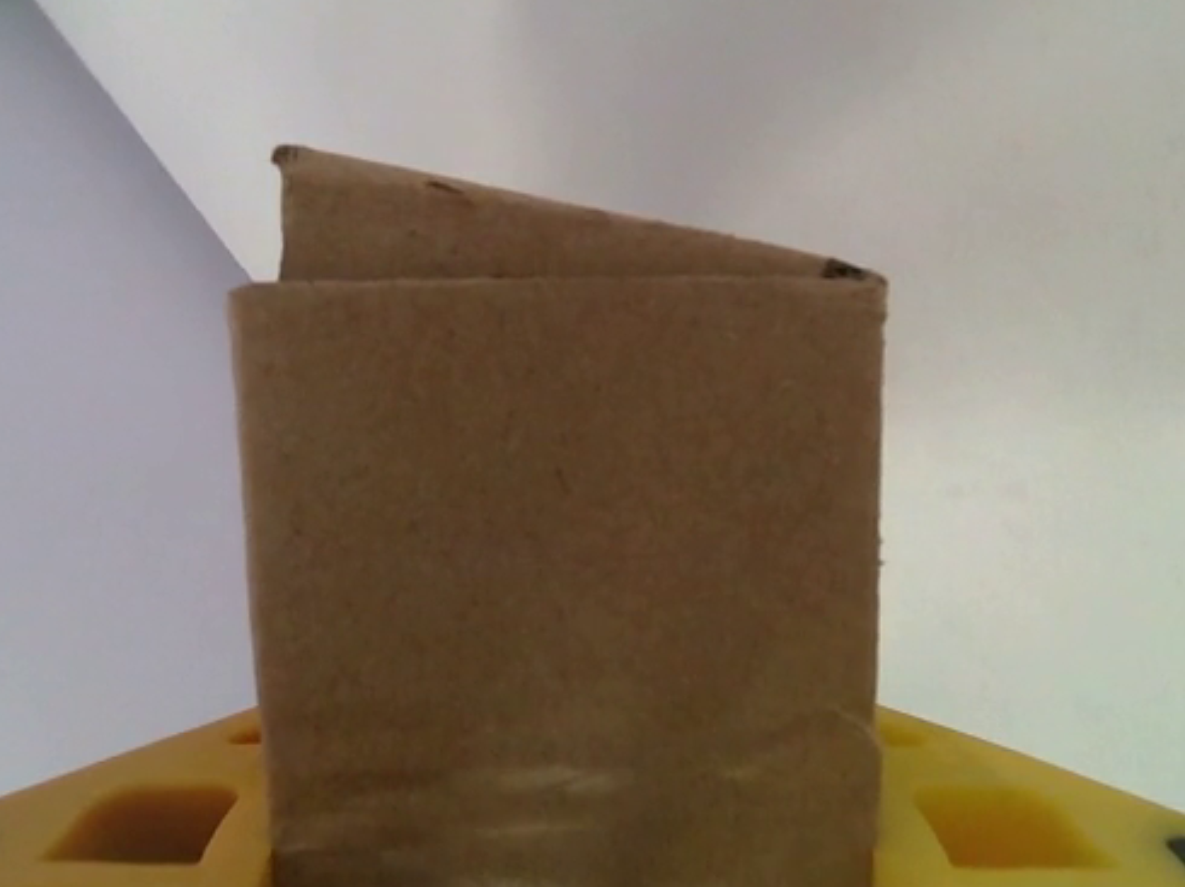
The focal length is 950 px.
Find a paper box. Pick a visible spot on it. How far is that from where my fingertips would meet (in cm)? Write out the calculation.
Where the fingertips would meet: at (585, 741), depth ≈ 9.4 cm
Paper box: at (559, 530), depth ≈ 6.0 cm
Ahead = object depth − fingertip depth = 6.0 − 9.4 = -3.4 cm
Right of the fingertips ≈ -0.2 cm
Down from the fingertips ≈ -2.6 cm
Distance = √(ahead² + right² + down²) = √((-3.4)² + (-0.2)² + (-2.6)²) = 4.3 cm
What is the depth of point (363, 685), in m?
0.060
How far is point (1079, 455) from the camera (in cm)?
19.8
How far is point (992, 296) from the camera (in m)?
0.189
